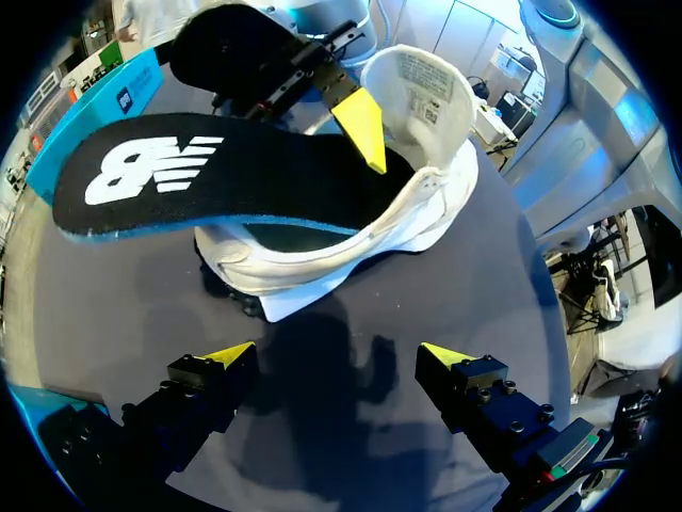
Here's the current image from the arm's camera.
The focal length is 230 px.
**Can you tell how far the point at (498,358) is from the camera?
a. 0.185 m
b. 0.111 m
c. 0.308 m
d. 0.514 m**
a

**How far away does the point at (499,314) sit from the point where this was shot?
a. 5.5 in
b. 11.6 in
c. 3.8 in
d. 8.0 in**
d

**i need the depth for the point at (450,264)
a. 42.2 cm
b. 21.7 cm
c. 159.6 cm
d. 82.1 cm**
b

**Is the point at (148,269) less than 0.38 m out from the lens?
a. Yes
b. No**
a

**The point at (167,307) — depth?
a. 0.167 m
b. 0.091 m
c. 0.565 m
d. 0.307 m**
a

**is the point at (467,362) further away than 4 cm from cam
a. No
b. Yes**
b

